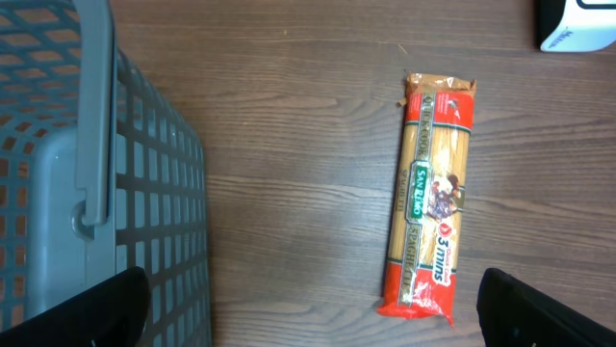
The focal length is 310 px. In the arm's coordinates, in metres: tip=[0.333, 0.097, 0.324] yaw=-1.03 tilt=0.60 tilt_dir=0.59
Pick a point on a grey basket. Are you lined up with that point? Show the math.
Grey basket: pixel (103, 210)
Spot straight below the gripper: (316, 233)
Gap right in the picture ≈ -0.111 m
Gap up in the picture ≈ 0.023 m
Picture right, in the arm's axes = (cos(yaw), sin(yaw)) = (cos(-1.03), sin(-1.03)) = (0.515, -0.857)
Picture up, in the arm's axes = (-sin(yaw), cos(yaw)) = (0.857, 0.515)
Move = gap right × picture right + gap up × picture up = -0.111 × (0.515, -0.857) + 0.023 × (0.857, 0.515) = (-0.037, 0.107) m
Goal = tip + move = (0.333, 0.097) + (-0.037, 0.107) = (0.296, 0.204) m
Length of the move = √((-0.037)² + 0.107²) = 0.113 m
Lined up (within 0.02 m)? 0.113 ≥ 0.02, so no
